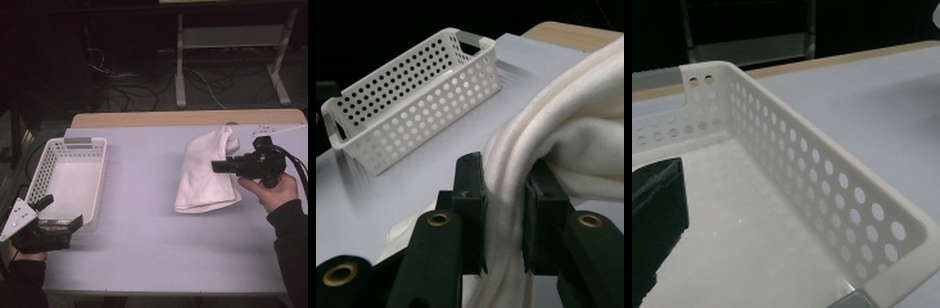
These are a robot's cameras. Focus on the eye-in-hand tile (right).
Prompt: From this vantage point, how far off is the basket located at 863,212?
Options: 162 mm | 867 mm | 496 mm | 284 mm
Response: 162 mm

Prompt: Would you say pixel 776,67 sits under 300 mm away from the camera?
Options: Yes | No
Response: No

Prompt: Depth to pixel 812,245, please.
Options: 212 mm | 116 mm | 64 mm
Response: 212 mm

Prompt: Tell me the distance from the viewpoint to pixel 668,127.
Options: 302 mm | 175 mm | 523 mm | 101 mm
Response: 302 mm

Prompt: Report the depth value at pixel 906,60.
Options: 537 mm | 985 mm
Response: 537 mm

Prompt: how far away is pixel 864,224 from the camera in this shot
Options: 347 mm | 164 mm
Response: 164 mm

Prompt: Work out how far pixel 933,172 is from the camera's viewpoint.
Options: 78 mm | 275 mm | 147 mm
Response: 275 mm

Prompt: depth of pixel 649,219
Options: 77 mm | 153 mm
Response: 77 mm

